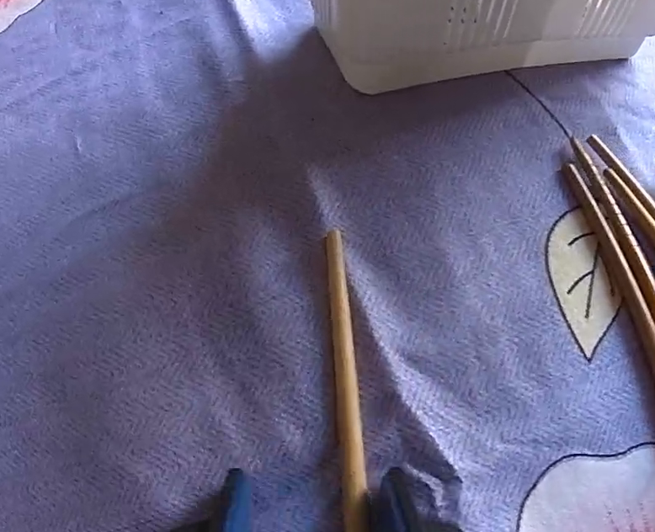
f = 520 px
the pale single chopstick @ (348, 381) z distance from camera: 0.13 m
the spot at (29, 138) distance from the spot at (380, 327): 0.15 m
distance camera to the spot at (518, 210): 0.15 m
3D distance between the spot at (650, 77) and the pale single chopstick @ (348, 381): 0.18 m
estimated depth of the spot at (441, 172): 0.16 m
straight-line distance the spot at (90, 13) to the spot at (441, 172): 0.17 m
which nearer the spot at (650, 77) vs the spot at (380, 327): the spot at (380, 327)
